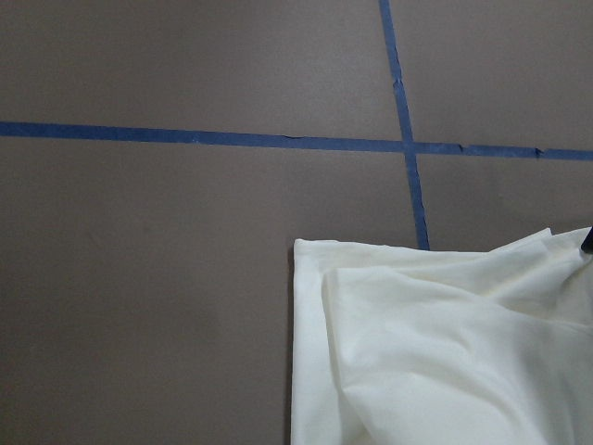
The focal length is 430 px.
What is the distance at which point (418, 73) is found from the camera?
0.368m

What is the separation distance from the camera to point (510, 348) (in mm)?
317

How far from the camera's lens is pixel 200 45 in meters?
0.321

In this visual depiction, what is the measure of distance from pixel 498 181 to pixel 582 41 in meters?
0.211

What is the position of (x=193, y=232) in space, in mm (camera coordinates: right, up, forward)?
(-68, -5, 284)

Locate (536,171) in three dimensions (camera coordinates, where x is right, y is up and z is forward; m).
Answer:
(0.206, 0.046, 0.372)

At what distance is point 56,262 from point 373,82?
10.53 inches

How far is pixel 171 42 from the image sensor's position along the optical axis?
31.6 cm

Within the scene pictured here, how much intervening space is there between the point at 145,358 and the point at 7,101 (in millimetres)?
187

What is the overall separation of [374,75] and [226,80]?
0.404 feet

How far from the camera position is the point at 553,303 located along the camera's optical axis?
0.337 meters

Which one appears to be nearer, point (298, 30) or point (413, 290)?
point (413, 290)

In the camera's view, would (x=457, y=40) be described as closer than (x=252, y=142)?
No

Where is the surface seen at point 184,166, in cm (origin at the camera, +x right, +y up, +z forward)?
(-7.6, 4.0, 29.3)

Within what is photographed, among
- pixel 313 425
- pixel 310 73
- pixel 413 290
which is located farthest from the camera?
pixel 310 73

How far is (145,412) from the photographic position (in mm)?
249

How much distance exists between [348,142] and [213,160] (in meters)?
0.104

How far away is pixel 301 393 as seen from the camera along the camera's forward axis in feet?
0.888

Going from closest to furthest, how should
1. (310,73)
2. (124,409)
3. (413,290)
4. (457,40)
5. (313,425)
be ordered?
(124,409)
(313,425)
(413,290)
(310,73)
(457,40)

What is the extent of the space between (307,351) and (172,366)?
84 millimetres

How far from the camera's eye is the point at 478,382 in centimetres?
30.3

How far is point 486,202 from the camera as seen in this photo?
349 mm
